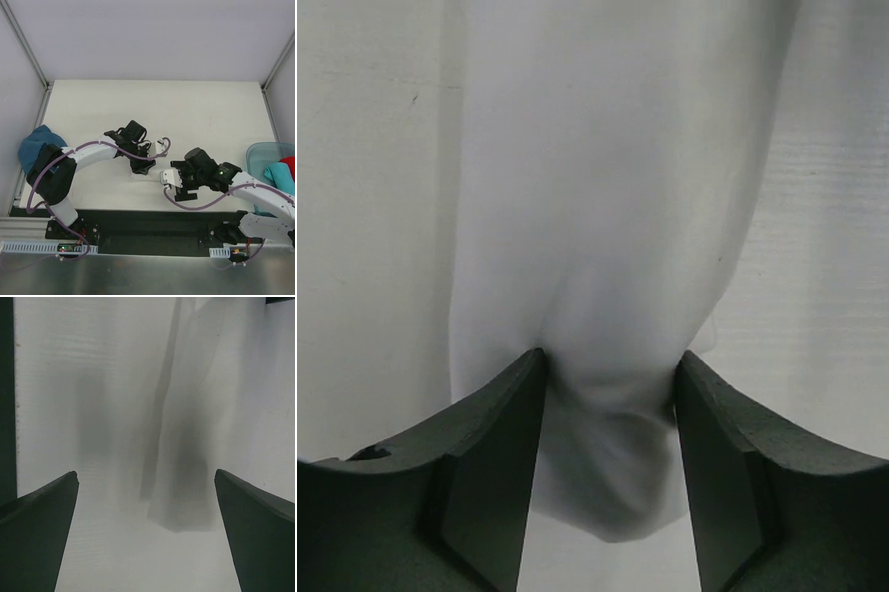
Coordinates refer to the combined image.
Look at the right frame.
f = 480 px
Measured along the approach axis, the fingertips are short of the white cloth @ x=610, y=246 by 0.04 m.
